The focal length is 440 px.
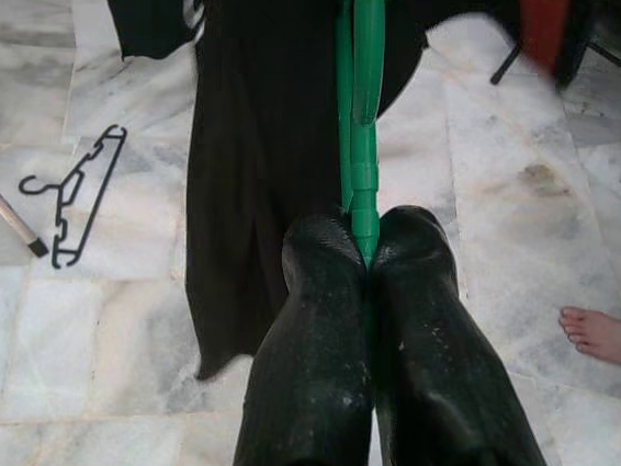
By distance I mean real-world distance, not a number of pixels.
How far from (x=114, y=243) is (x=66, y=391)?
27.7 cm

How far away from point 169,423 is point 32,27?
1100 millimetres

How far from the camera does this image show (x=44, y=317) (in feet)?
2.635

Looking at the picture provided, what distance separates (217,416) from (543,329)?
2.007 feet

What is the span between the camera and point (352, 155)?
89 mm

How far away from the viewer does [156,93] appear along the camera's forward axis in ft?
3.532

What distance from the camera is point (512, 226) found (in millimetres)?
913

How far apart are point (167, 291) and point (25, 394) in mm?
275

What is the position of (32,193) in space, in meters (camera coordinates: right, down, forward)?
(-0.573, -0.082, 0.925)

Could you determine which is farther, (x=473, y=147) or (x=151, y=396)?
(x=473, y=147)

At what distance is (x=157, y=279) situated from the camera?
84.2 centimetres

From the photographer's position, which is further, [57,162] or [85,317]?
[57,162]

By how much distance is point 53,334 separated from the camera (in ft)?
2.593

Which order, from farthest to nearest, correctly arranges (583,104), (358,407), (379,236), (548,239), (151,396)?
1. (583,104)
2. (548,239)
3. (151,396)
4. (379,236)
5. (358,407)

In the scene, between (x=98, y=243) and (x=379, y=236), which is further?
(x=98, y=243)

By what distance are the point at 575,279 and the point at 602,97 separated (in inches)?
21.71

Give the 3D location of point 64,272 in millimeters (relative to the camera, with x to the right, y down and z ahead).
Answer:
(-463, 74, 843)

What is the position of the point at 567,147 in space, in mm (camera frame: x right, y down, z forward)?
(611, -203, 1014)

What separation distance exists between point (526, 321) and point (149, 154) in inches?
33.64

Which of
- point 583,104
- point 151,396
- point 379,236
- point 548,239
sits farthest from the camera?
point 583,104

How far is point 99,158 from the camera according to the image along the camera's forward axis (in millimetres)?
974

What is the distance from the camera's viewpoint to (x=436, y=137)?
1028 mm

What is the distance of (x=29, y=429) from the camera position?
721 millimetres
